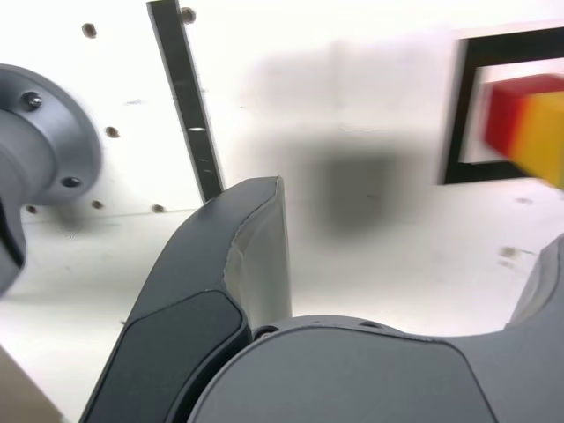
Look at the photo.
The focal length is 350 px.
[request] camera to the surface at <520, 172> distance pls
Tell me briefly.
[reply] Seen from the camera, the surface at <520, 172> lies at a depth of 26.6 cm.
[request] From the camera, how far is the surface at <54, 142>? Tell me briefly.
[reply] The range from the camera to the surface at <54, 142> is 23.8 cm.
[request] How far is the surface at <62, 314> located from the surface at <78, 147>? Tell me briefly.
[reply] From the surface at <62, 314> to the surface at <78, 147> it is 21.6 cm.
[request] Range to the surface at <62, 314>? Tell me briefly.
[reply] In this image, the depth of the surface at <62, 314> is roughly 36.6 cm.
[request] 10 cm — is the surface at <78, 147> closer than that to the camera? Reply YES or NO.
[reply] NO.
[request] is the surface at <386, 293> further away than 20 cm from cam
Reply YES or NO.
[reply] YES.
